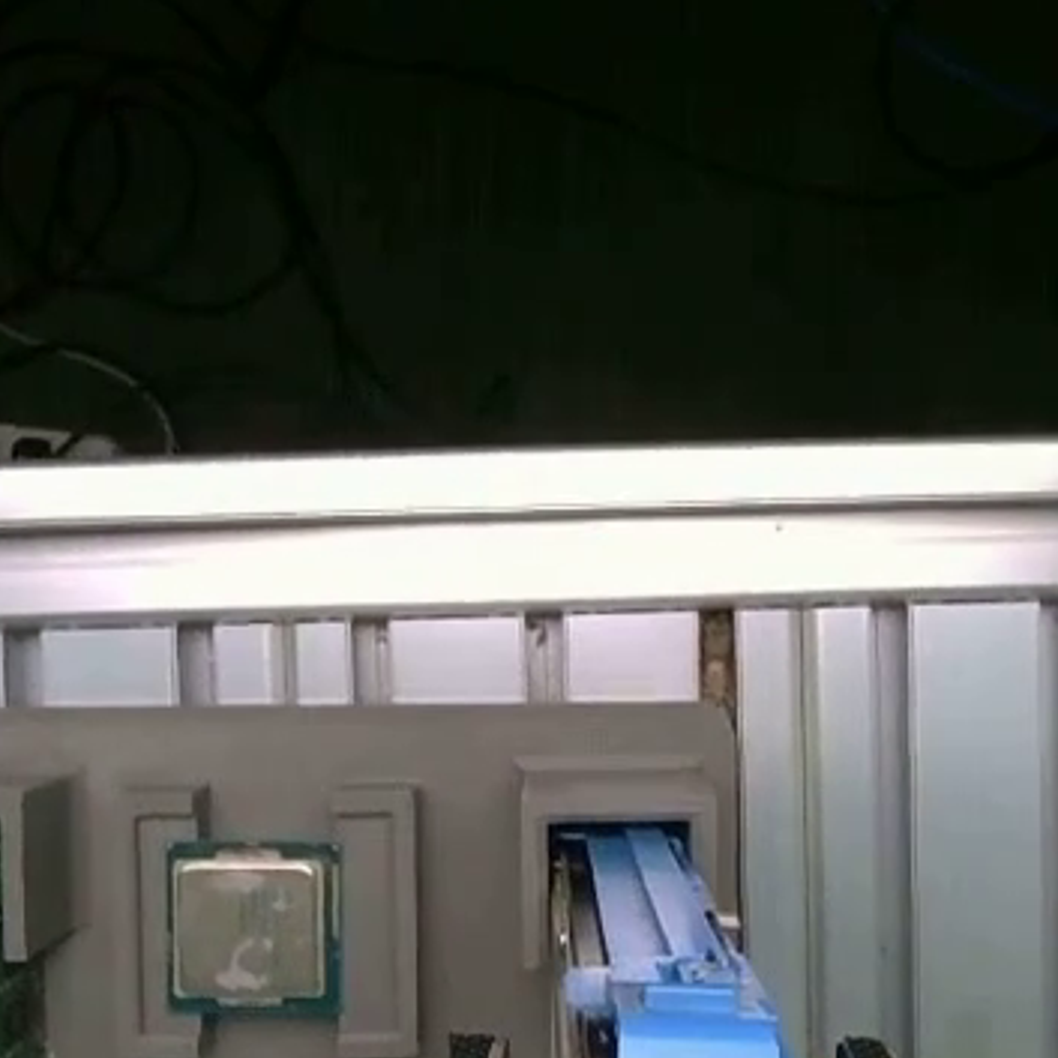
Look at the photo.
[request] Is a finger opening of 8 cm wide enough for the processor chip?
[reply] yep
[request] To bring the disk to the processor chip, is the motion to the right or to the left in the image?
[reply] left
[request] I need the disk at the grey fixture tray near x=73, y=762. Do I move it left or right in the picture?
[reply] left
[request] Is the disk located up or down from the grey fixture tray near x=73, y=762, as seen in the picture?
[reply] down
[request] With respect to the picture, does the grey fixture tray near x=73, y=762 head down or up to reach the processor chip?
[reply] down
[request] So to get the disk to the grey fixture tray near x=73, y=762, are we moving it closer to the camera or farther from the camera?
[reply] farther
